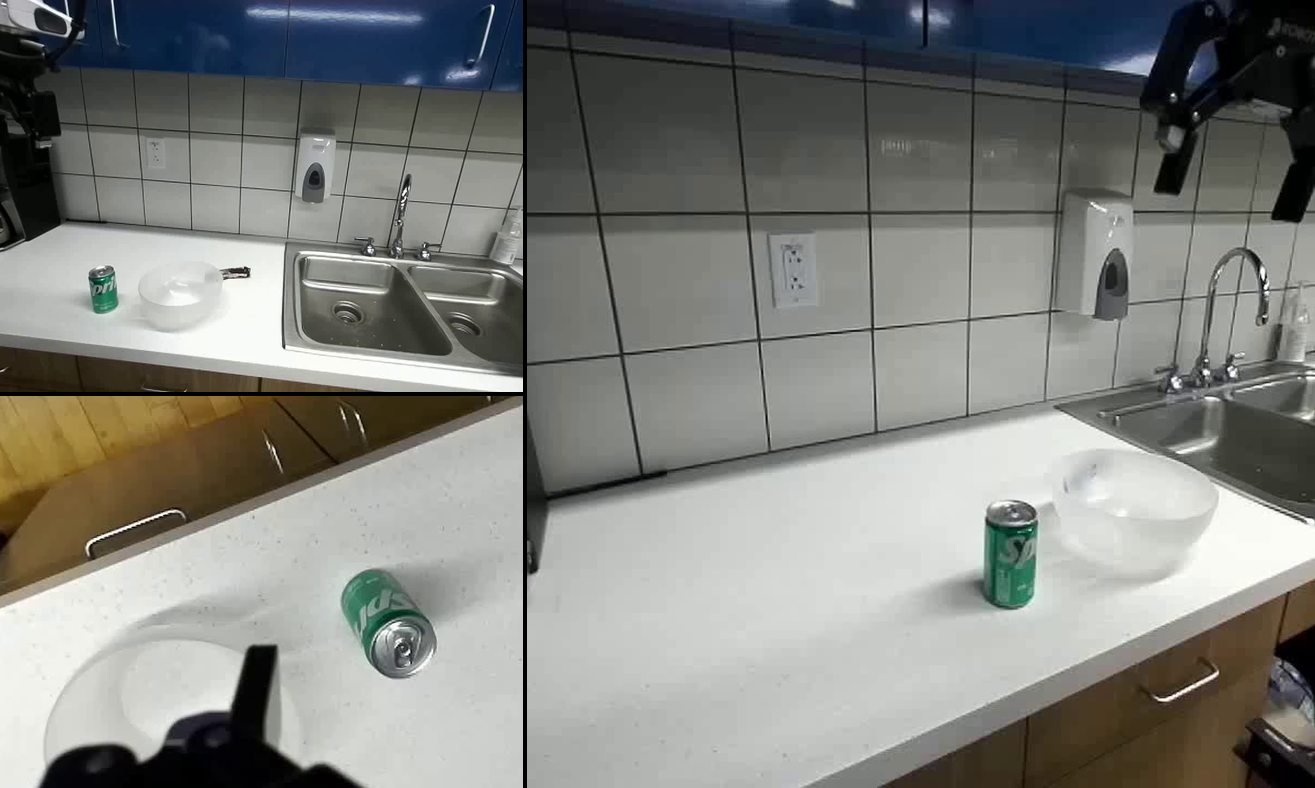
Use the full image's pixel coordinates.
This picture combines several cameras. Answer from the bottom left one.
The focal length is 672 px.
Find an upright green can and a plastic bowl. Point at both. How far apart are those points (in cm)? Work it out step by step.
Upright green can: pixel (387, 621), depth ≈ 50.9 cm
Plastic bowl: pixel (158, 687), depth ≈ 60.1 cm
Difference across the image ≈ 20.7 cm
Depth difference = 60.1 − 50.9 = 9.2 cm
Distance = √(difference across the image² + depth difference²) = √(20.7² + 9.2²) = 22.7 cm
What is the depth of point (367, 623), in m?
0.52
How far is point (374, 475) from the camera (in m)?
0.57
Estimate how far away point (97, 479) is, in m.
1.12
